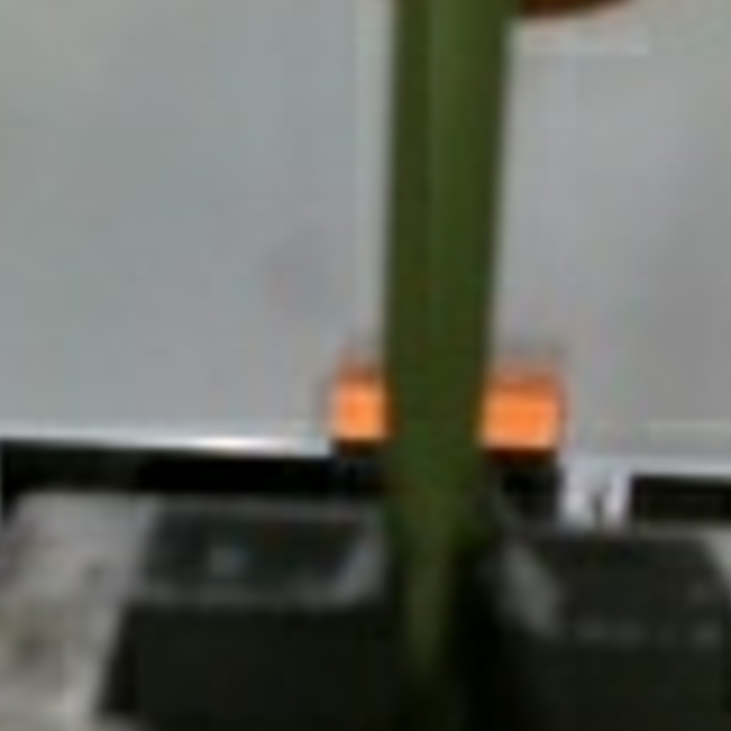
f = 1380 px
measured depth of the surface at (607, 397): 0.363 m
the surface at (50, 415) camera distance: 0.382 m
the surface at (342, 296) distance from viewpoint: 0.361 m
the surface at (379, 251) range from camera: 0.356 m
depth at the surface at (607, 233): 0.345 m
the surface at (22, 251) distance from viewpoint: 0.364 m
